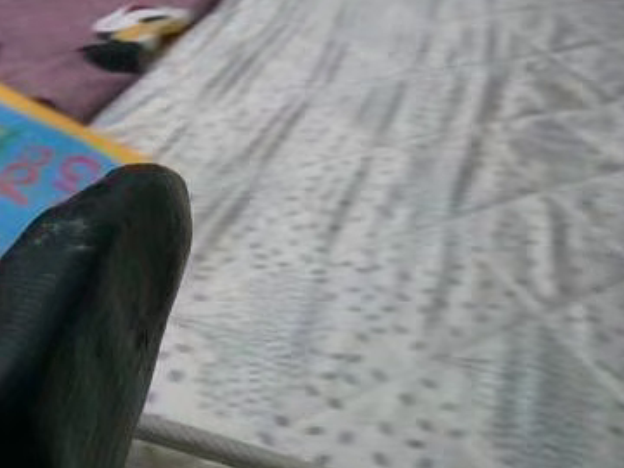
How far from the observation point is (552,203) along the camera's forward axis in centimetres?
52.5

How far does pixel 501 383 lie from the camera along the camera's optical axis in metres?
0.40

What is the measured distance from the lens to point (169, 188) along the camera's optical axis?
0.325 feet

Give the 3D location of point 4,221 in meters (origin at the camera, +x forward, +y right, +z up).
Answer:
(0.438, -0.184, 0.008)

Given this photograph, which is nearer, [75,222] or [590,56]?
[75,222]

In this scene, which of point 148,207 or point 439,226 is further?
point 439,226

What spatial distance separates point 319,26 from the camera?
721 mm

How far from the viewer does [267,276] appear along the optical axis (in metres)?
0.45

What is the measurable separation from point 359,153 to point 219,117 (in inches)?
4.73

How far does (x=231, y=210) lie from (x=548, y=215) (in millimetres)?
231

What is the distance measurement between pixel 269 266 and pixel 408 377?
4.49 inches

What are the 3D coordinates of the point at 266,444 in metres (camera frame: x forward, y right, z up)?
(0.363, -0.022, -0.104)

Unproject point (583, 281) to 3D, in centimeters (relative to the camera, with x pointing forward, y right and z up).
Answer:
(46.3, 18.0, -3.2)

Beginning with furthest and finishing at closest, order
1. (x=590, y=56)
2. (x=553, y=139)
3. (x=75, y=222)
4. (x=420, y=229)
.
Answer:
1. (x=590, y=56)
2. (x=553, y=139)
3. (x=420, y=229)
4. (x=75, y=222)

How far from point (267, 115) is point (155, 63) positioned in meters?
0.13

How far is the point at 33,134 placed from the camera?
48.8cm

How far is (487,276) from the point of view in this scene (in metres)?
0.46

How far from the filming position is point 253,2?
752mm

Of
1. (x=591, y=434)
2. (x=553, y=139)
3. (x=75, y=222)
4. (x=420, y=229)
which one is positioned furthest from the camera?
(x=553, y=139)

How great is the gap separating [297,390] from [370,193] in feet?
0.59

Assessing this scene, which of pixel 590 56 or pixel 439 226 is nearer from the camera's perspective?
pixel 439 226

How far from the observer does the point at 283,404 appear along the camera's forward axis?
0.38 meters

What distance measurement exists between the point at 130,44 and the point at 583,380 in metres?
0.46
